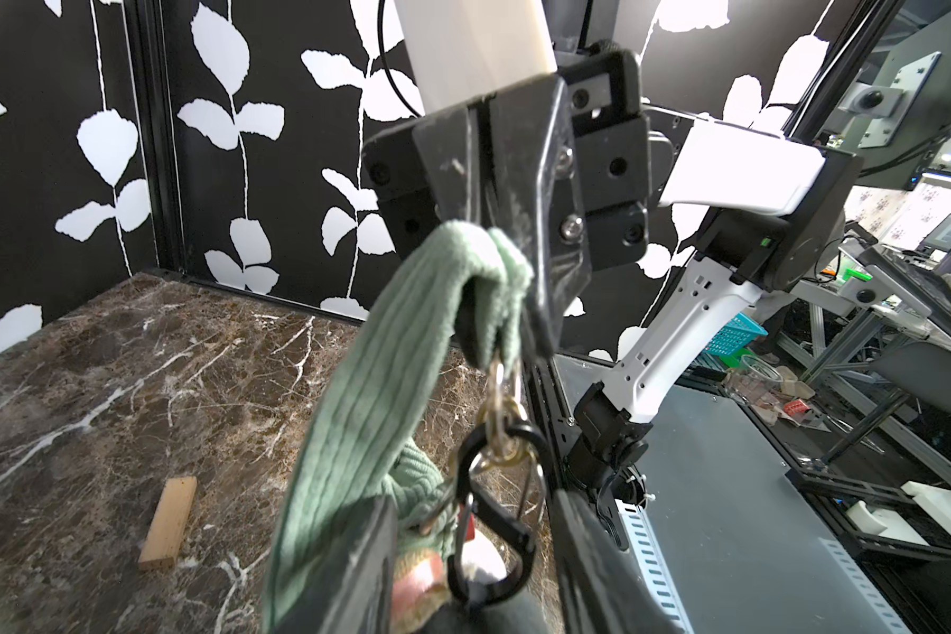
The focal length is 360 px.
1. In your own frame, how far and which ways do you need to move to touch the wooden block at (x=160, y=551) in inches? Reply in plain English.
The wooden block is 11.0in to the left, 9.3in down and 5.0in forward.
